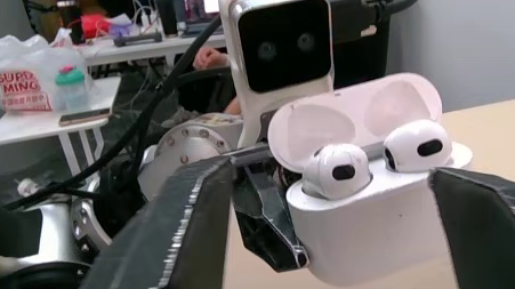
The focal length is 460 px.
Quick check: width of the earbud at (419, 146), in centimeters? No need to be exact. 2 cm
